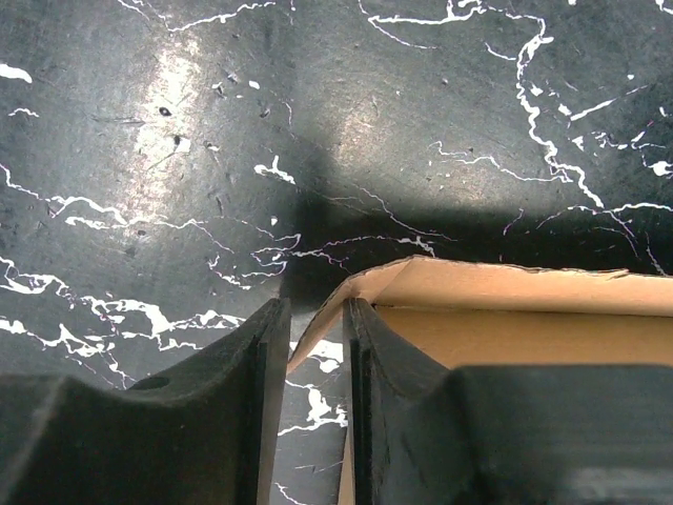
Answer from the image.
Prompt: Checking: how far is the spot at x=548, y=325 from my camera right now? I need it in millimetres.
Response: 184

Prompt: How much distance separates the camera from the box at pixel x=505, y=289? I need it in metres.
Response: 0.180

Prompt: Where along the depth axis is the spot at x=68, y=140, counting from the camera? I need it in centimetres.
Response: 14.6

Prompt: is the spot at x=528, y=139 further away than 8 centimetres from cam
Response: Yes

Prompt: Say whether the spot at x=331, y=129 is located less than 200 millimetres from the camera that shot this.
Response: Yes

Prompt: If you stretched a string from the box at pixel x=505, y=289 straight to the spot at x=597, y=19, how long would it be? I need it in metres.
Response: 0.109

